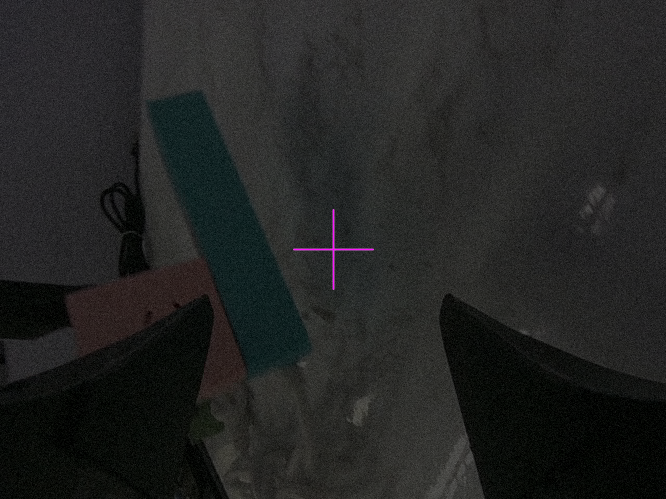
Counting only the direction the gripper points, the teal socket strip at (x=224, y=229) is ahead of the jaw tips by 2 inches.
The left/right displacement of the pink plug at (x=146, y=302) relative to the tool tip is 3 inches to the left.
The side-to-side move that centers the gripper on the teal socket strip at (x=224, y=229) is 2 inches to the left.
